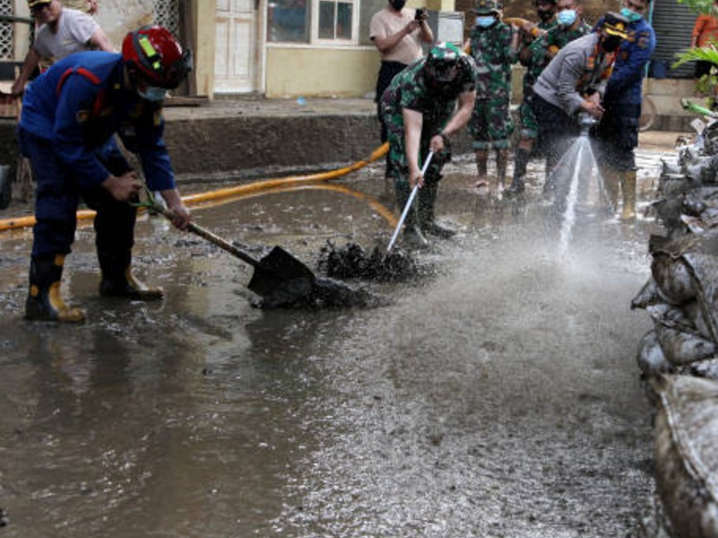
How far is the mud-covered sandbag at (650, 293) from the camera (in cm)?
428.5
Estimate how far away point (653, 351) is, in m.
4.051
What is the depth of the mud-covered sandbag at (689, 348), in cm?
368.6
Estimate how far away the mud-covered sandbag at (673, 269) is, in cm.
395.9
